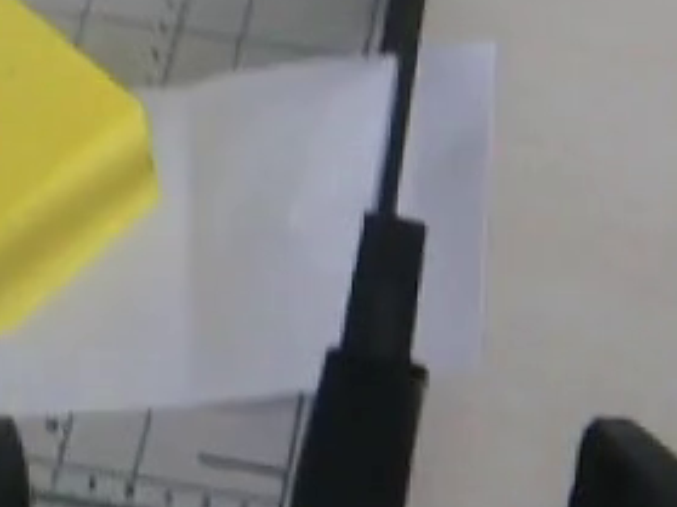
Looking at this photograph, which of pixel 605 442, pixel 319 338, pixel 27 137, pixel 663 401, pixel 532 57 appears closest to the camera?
pixel 605 442

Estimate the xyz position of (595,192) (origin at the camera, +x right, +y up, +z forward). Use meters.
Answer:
(0.085, 0.020, 0.400)

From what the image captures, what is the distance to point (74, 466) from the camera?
0.32 m

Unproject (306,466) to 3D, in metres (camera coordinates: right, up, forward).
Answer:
(-0.006, -0.038, 0.218)

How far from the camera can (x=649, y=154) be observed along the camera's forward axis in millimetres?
407

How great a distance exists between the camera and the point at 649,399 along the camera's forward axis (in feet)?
1.23

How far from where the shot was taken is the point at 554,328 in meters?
0.38

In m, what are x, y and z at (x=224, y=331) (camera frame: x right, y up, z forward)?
(-0.032, -0.021, 0.334)

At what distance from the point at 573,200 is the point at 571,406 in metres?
0.07

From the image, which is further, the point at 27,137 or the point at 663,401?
the point at 663,401

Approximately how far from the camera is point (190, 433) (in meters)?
0.33

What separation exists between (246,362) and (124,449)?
0.130ft

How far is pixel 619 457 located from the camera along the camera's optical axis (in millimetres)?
110

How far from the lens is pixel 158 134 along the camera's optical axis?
0.36m

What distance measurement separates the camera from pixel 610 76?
1.369ft

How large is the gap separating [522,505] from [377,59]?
0.14 metres

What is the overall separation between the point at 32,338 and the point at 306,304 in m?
0.08

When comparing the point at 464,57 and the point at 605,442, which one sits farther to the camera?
the point at 464,57

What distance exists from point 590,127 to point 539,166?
24 millimetres

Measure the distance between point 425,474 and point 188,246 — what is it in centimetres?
9.9

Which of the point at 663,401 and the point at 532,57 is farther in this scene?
the point at 532,57

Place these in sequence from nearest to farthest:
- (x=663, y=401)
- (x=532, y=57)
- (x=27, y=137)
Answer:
(x=27, y=137) → (x=663, y=401) → (x=532, y=57)

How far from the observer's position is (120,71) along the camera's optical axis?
1.210 feet
